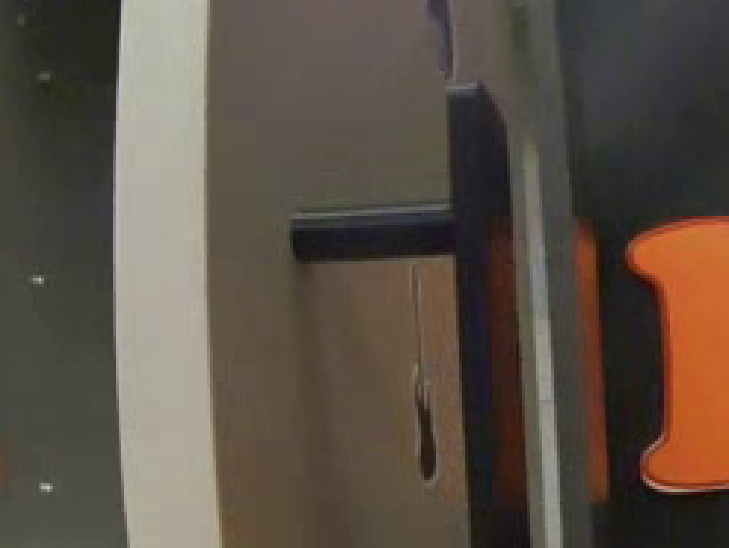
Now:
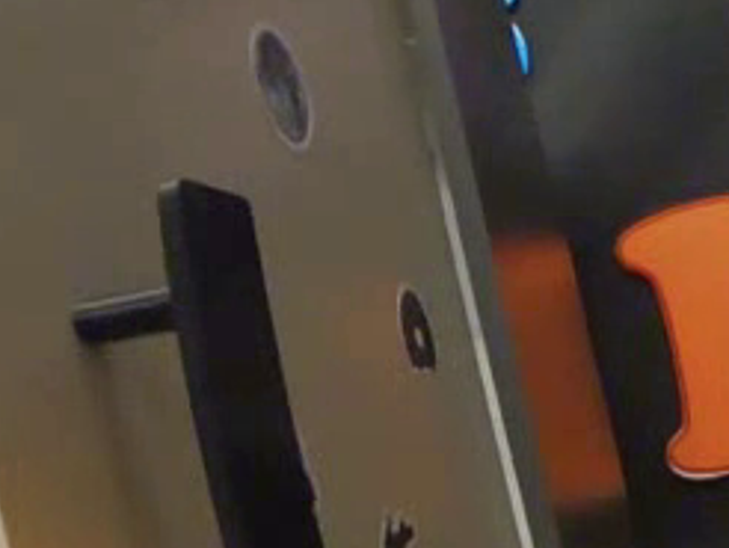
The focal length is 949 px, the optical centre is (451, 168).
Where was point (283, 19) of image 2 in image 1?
out of view
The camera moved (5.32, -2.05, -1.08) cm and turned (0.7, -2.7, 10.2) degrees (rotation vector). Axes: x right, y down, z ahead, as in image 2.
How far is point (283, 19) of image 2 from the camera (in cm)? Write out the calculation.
Match in image 1: out of view, so can't triangulate
Depth by eye ≈ 33.3 cm
